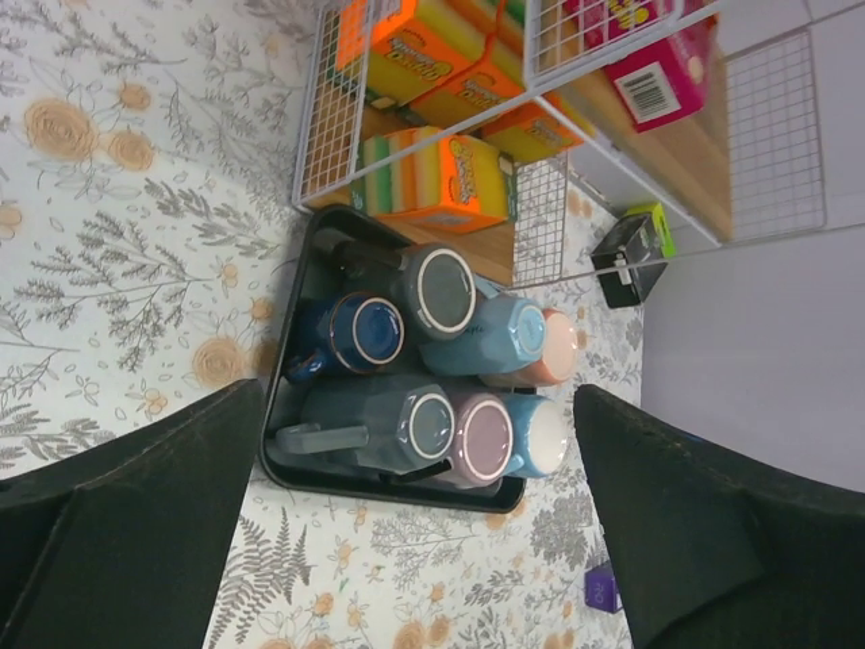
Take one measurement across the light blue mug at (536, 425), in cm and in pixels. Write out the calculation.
True size ≈ 8.1 cm
Edges: (533, 394), (543, 476)
Size in pixels = √((543 - 533)² + (476 - 394)²) = 83 px
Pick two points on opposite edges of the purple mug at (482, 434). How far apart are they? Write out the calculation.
True size ≈ 8.0 cm
Edges: (476, 485), (487, 394)
Size in pixels = √((487 - 476)² + (485 - 394)²) = 92 px
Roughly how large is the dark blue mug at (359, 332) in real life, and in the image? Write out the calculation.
True size ≈ 8.7 cm
Edges: (293, 341), (403, 327)
Size in pixels = √((403 - 293)² + (341 - 327)²) = 111 px
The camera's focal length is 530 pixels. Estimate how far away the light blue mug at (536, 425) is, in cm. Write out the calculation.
Distance from the camera = focal length · true size / size in pixels = 530 · 8.1 / 83 = 51.7 cm
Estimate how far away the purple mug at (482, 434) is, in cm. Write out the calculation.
Distance from the camera = focal length · true size / size in pixels = 530 · 8.0 / 92 = 46.1 cm
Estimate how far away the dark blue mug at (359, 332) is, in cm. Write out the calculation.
Distance from the camera = focal length · true size / size in pixels = 530 · 8.7 / 111 = 41.5 cm
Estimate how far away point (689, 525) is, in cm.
8.5
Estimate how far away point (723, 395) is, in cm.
83.9
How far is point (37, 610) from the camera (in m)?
0.065
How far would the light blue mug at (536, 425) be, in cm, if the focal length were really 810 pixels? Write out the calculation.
Distance from the camera = focal length · true size / size in pixels = 810 · 8.1 / 83 = 79.0 cm
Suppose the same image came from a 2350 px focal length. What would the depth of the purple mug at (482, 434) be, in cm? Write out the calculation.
Distance from the camera = focal length · true size / size in pixels = 2350 · 8.0 / 92 = 204.3 cm
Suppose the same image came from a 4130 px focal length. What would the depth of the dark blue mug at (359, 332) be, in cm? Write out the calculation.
Distance from the camera = focal length · true size / size in pixels = 4130 · 8.7 / 111 = 323.7 cm
